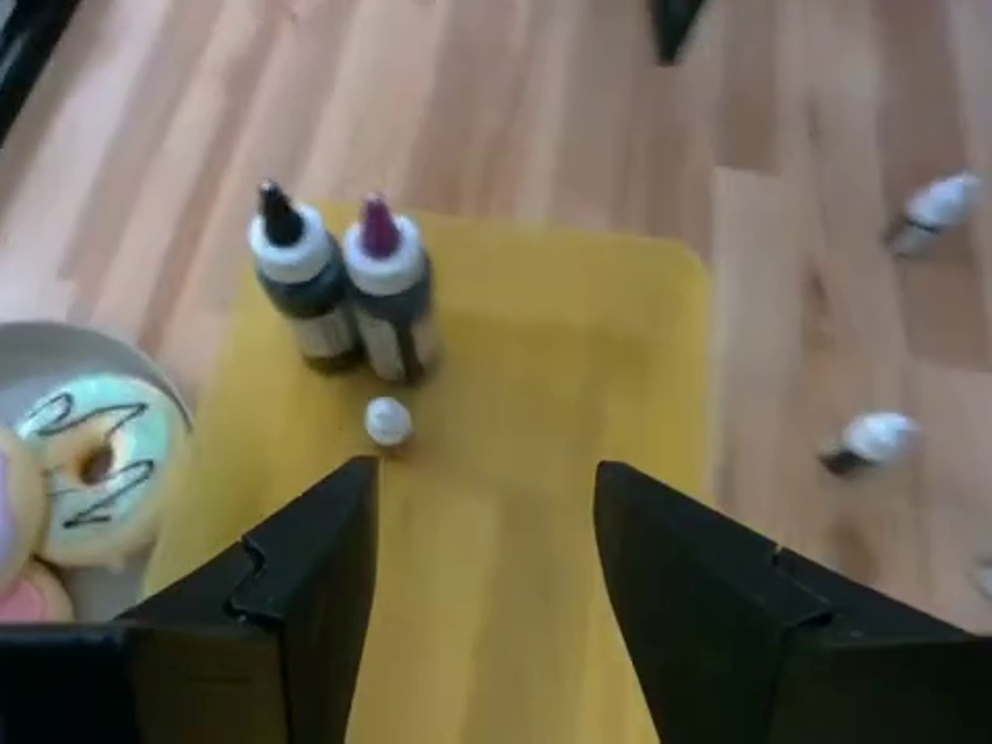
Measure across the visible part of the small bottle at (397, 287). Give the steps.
True size ≈ 2.9 cm
Edges: (354, 296), (431, 281)
Size in pixels = √((431 - 354)² + (296 - 281)²) = 78 px
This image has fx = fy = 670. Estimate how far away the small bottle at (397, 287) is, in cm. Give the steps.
Distance from the camera = focal length × true size / size in pixels = 670 × 2.9 / 78 = 24.9 cm
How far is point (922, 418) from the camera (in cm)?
30.3
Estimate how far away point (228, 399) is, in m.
0.321
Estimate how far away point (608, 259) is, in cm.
34.2
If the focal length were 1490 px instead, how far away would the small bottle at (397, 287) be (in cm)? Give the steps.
Distance from the camera = focal length × true size / size in pixels = 1490 × 2.9 / 78 = 55.4 cm
